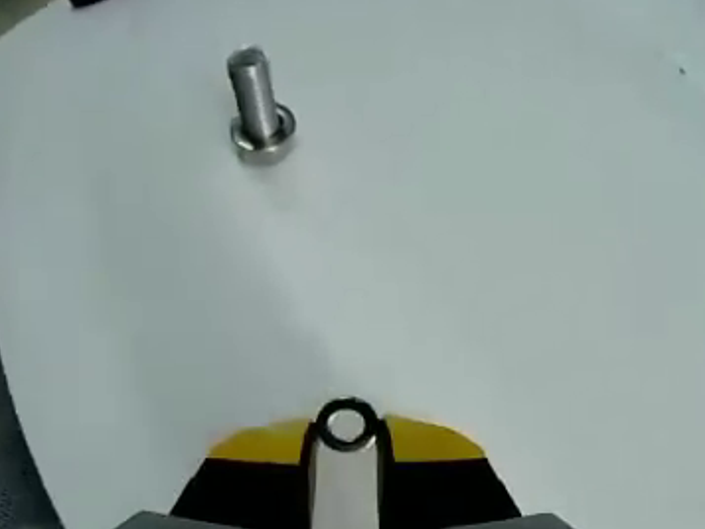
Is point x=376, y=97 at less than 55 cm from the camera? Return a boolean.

true

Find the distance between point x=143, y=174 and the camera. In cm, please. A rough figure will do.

Looks like 22 cm.

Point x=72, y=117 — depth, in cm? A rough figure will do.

Looks like 25 cm.

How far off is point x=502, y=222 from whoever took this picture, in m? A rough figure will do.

Roughly 0.22 m from the viewpoint.

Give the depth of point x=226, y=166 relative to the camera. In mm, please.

227 mm, roughly.

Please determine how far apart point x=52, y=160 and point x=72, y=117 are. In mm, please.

Around 40 mm, point to point.

